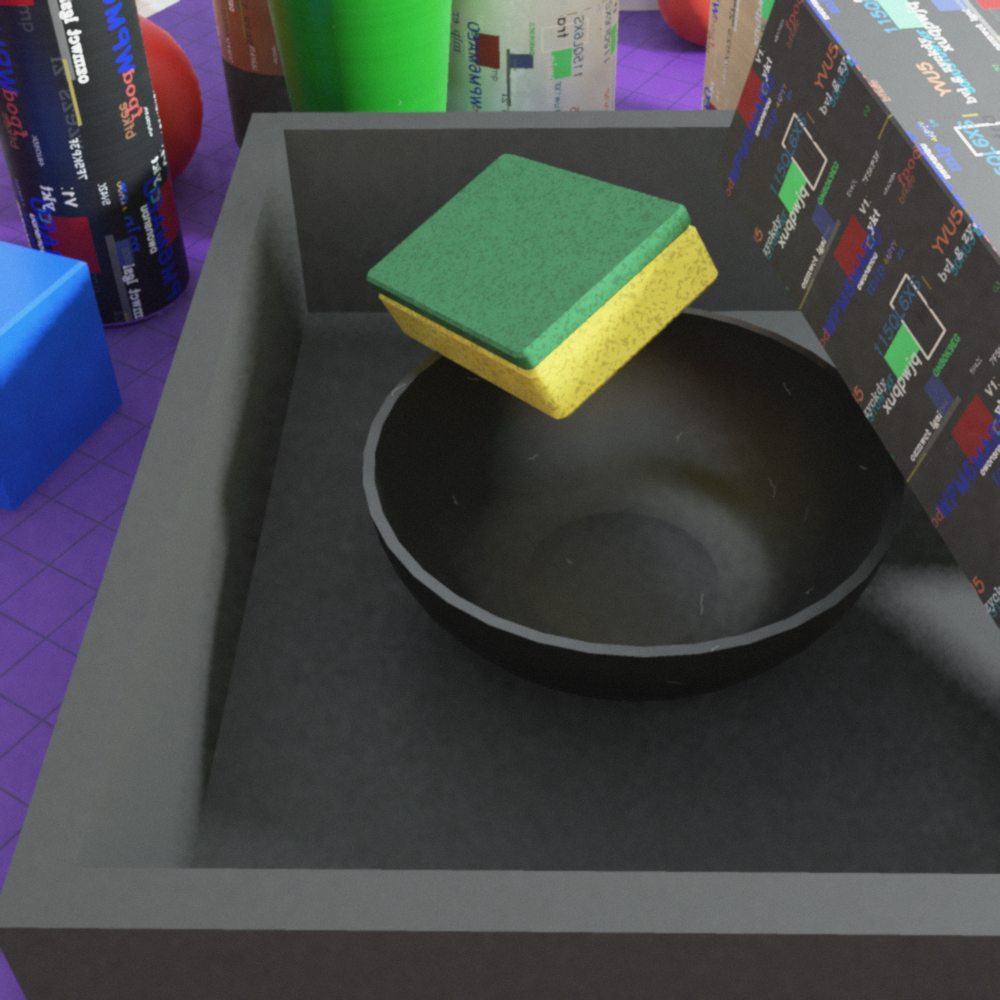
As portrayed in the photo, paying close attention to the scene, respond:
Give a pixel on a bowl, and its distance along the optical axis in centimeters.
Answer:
[637, 512], 41.1 centimeters

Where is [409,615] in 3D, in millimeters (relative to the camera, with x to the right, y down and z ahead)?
(-25, 33, 387)

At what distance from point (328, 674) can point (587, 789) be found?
78 mm

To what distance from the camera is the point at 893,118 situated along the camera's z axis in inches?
12.67

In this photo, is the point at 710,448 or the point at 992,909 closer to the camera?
the point at 992,909

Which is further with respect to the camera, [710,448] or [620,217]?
[710,448]

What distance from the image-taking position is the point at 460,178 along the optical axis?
0.46m

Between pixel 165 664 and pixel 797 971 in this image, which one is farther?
pixel 165 664

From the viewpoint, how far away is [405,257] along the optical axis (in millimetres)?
395

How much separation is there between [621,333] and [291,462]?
0.451 ft

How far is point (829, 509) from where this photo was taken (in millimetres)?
382

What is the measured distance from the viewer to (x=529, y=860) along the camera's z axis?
0.33 metres

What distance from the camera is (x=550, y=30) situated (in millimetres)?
507

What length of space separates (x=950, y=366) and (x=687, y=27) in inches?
14.76

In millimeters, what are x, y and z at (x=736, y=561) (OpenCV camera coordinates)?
(68, 18, 394)

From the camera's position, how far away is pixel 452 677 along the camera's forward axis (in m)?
0.37

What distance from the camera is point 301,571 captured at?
1.315 feet
